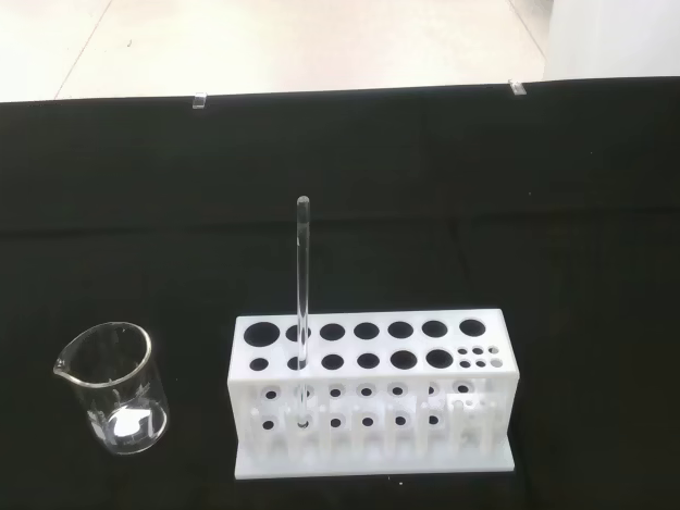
(1) For this image, is the camera closer to the spot at pixel (156, 21) or not, when compared with the white test tube rack at (368, 403)? Answer yes or no.
Solution: No
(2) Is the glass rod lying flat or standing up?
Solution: The glass rod is standing upright in the rack.
(3) If I'm looking through this camera, how far away is the spot at pixel (347, 428)? No need to be exact.
Solution: Around 552 millimetres
(4) Along the viewing direction, how far away is the spot at pixel (62, 470)? No need to be exact.
Solution: Around 561 millimetres
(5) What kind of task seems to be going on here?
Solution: It looks like laboratory glassware is being handled, perhaps moving a glass rod between the rack and the beaker.
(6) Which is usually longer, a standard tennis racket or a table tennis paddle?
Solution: A standard tennis racket is longer than a table tennis paddle.
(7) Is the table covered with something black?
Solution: Yes, a black cloth.
